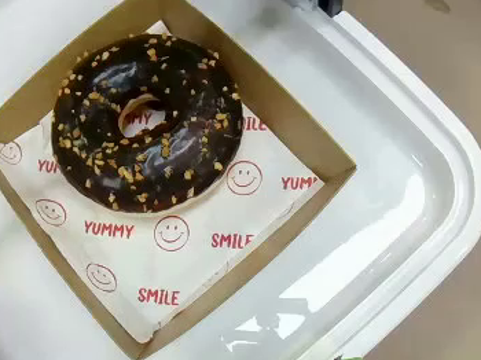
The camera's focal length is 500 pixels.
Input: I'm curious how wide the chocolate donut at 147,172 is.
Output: 3.5 in
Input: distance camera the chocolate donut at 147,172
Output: 8.4 in
